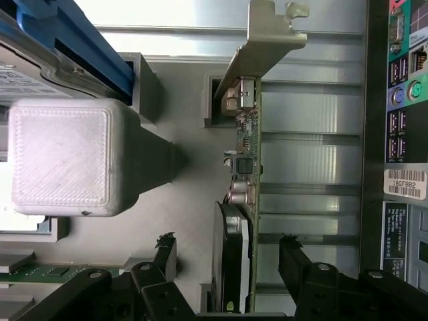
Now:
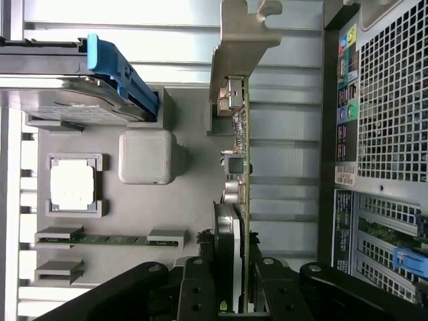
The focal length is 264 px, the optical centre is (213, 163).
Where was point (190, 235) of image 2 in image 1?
[183, 262]
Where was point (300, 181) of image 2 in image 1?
[332, 190]
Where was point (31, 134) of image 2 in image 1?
out of view
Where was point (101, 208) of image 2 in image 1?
[56, 228]
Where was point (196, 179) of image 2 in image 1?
[190, 187]
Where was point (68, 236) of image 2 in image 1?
[7, 270]
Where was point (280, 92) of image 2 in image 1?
[305, 69]
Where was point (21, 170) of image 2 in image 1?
out of view
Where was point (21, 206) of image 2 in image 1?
out of view
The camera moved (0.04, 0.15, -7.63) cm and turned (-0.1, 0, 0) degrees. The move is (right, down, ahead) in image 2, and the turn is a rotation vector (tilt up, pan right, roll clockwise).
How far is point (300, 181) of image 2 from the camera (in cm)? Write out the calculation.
Match in image 1: (332, 190)
Lens distortion: small
With the camera's turn undone = (332, 190) rotated by (0.1, 0, 0) degrees = (332, 190)
Shift in x = 332 - 300 = 32 px
Pixels from centre = 332 - 213 = 119 px
Depth = (focal length · move right - pixels from centre · move ahead) / shift = (264 · 0.04 - 119 · (-7.63)) / 32 = (10.56 - (-907.97)) / 32 = 918.53 / 32 = 28.7 cm
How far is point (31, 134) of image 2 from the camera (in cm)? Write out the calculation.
Match in image 1: out of view, so can't triangulate
Estimated depth ≈ 28.6 cm
